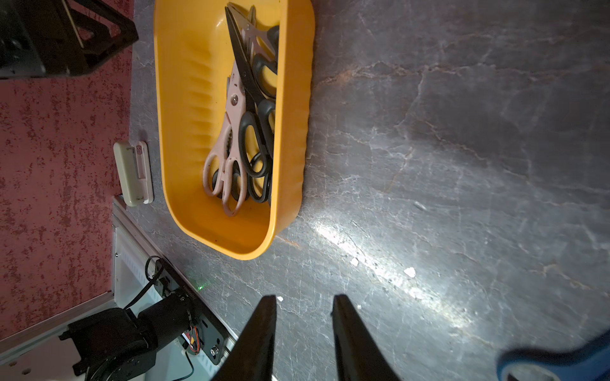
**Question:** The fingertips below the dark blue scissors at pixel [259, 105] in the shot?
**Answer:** Yes

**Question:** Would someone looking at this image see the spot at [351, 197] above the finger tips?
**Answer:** Yes

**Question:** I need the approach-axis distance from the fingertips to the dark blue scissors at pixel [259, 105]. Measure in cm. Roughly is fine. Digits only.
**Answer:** 16

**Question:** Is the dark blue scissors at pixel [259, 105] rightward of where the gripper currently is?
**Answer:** No

